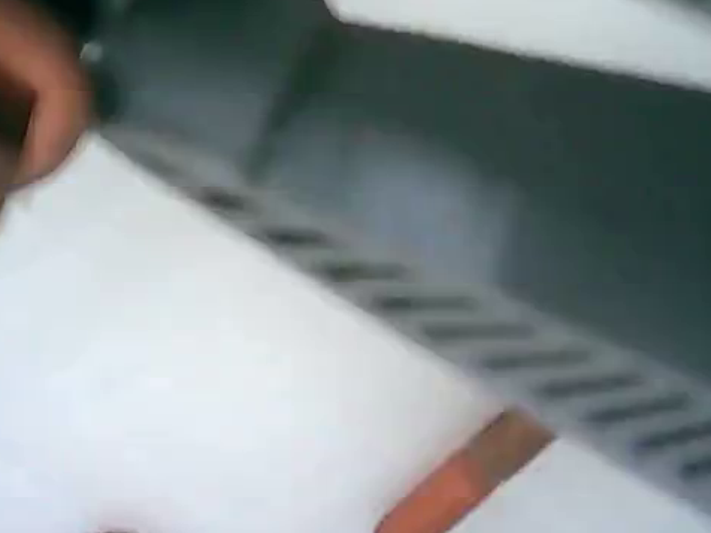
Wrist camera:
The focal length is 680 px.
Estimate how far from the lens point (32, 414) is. ~230 mm
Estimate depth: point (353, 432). ~240 mm
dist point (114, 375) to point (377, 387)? ~95 mm
